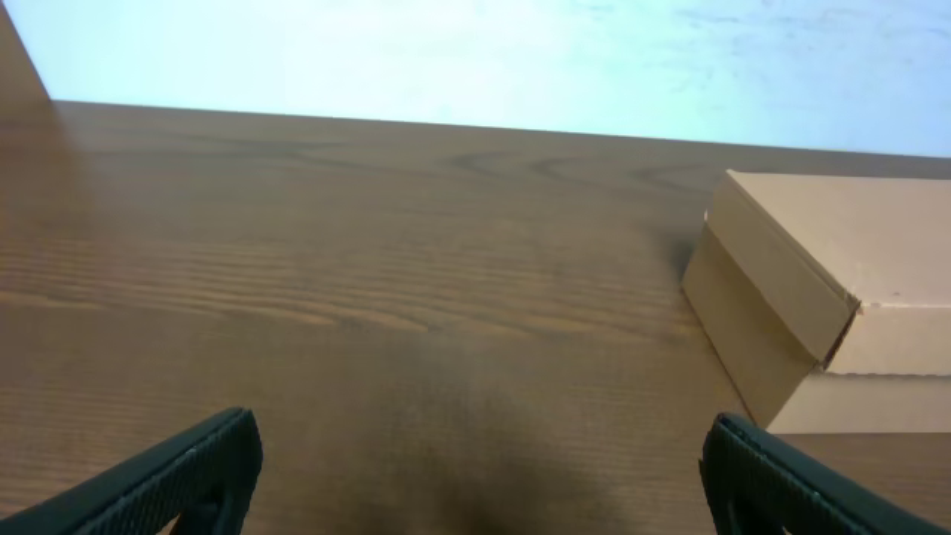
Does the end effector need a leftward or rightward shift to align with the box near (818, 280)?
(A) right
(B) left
(A) right
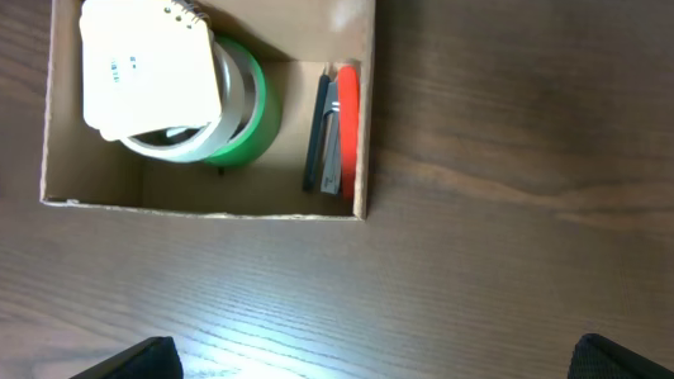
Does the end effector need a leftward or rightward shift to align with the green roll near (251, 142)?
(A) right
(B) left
(B) left
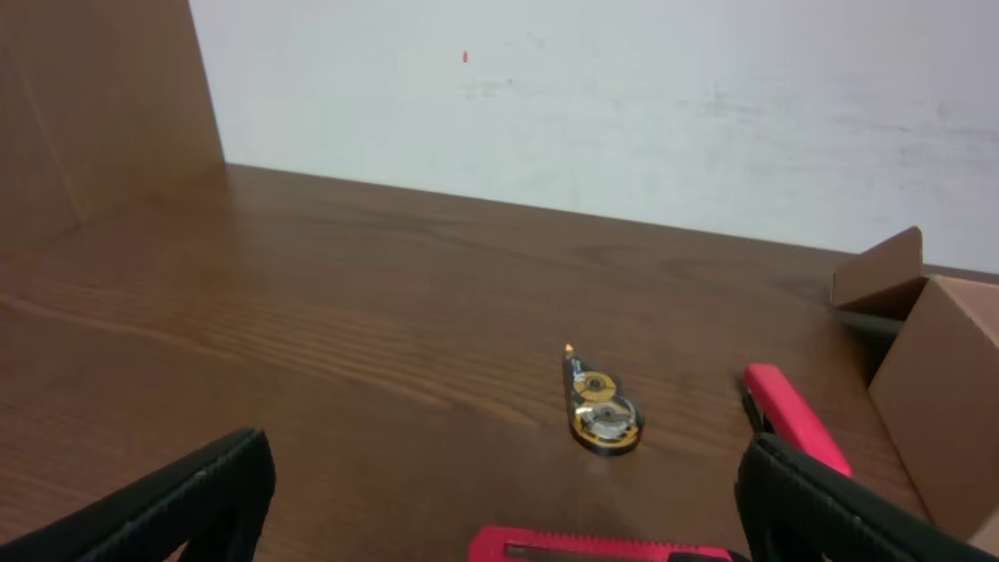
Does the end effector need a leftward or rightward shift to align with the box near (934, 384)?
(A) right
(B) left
(A) right
